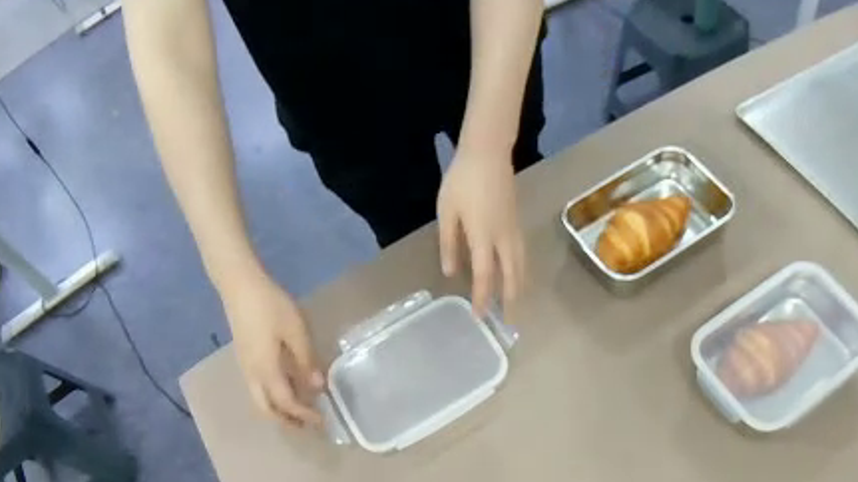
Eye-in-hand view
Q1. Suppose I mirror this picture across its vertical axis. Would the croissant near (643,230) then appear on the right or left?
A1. left

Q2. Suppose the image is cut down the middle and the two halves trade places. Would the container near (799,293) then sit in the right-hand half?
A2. no

